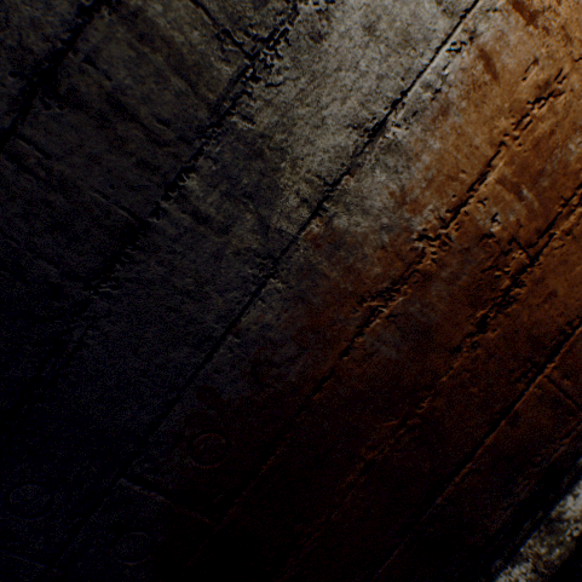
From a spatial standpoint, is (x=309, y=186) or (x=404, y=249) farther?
(x=404, y=249)

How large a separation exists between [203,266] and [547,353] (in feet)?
3.94

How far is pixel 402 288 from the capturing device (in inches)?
45.8

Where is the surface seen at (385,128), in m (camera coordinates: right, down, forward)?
(0.25, -0.43, 1.04)

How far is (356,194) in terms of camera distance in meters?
1.06

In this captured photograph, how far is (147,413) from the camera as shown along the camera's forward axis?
1.05 m

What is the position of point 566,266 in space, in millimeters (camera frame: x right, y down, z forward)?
(900, -78, 1302)

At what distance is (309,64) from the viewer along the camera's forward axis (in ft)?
3.12

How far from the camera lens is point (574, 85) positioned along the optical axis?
1153 mm

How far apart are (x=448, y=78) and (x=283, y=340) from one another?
0.84 metres

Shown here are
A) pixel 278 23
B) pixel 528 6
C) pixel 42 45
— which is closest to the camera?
pixel 42 45

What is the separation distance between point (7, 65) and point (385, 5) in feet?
2.86

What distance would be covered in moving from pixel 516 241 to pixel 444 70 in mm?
551

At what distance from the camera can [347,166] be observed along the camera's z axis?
103 cm

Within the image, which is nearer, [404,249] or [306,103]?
[306,103]

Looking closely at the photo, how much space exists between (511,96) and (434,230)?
422 millimetres

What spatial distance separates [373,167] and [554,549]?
62.9 inches

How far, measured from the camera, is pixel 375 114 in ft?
3.35

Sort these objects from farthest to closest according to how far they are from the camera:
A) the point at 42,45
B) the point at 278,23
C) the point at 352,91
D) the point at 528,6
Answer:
the point at 528,6 → the point at 352,91 → the point at 278,23 → the point at 42,45

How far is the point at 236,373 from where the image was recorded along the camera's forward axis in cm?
109

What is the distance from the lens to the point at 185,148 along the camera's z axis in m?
0.92

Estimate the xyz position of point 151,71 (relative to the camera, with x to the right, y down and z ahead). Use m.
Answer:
(-0.32, -0.49, 0.86)

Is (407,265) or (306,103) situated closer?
(306,103)
